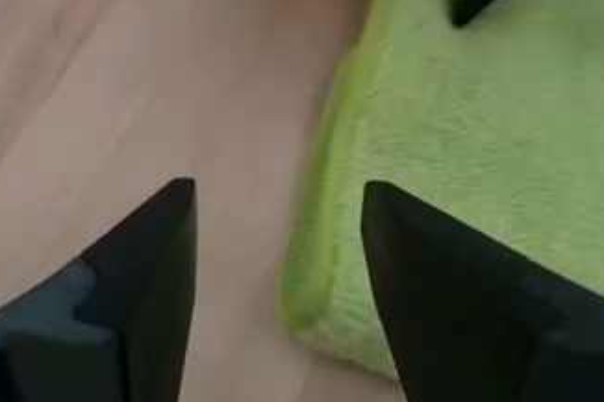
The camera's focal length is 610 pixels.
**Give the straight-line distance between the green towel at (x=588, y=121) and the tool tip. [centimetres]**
~13.0 centimetres

